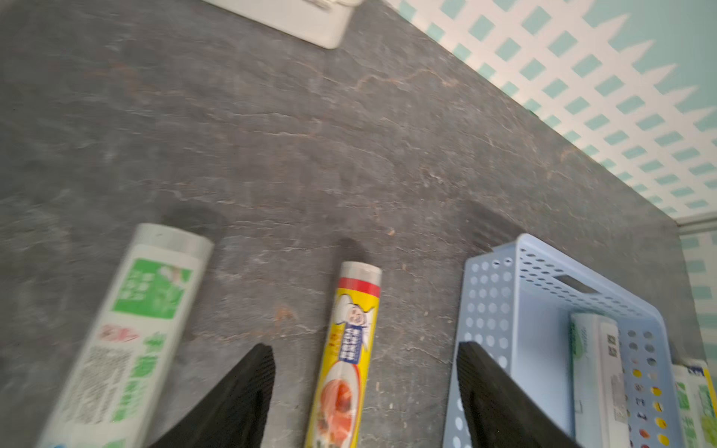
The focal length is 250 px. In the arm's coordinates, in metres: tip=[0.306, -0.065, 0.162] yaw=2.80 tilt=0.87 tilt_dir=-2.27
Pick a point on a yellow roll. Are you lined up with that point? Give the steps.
Yellow roll: pixel (349, 350)
Going straight down, the gripper lands at: (296, 331)
Error right in the image ≈ 0.038 m
Error up in the image ≈ -0.012 m
Image right, in the arm's axes = (cos(yaw), sin(yaw)) = (cos(2.80), sin(2.80)) = (-0.942, 0.335)
Image up, in the arm's axes = (-sin(yaw), cos(yaw)) = (-0.335, -0.942)
Move = error right * image right + error up * image up = 0.038 * (-0.942, 0.335) + (-0.012) * (-0.335, -0.942) = (-0.032, 0.024) m
Goal = tip + move = (0.306, -0.065) + (-0.032, 0.024) = (0.274, -0.041) m
Length of the move = sqrt((-0.032)^2 + 0.024^2) = 0.040 m
Lined up (within 0.02 m)? 0.040 >= 0.02, so no
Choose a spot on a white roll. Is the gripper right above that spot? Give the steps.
White roll: pixel (127, 329)
Going straight down, the gripper lands at: (296, 331)
Error right in the image ≈ -0.109 m
Error up in the image ≈ 0.007 m
Image right, in the arm's axes = (cos(yaw), sin(yaw)) = (cos(2.80), sin(2.80)) = (-0.942, 0.335)
Image up, in the arm's axes = (-sin(yaw), cos(yaw)) = (-0.335, -0.942)
Move = error right * image right + error up * image up = -0.109 * (-0.942, 0.335) + 0.007 * (-0.335, -0.942) = (0.100, -0.043) m
Goal = tip + move = (0.306, -0.065) + (0.100, -0.043) = (0.406, -0.108) m
Length of the move = sqrt(0.100^2 + (-0.043)^2) = 0.109 m
Lined up (within 0.02 m)? 0.109 >= 0.02, so no
